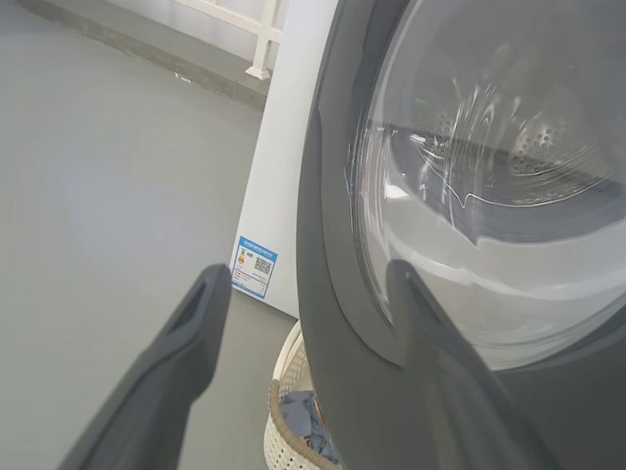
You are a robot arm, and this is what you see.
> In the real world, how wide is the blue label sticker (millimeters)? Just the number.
64
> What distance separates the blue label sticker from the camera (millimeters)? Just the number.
609
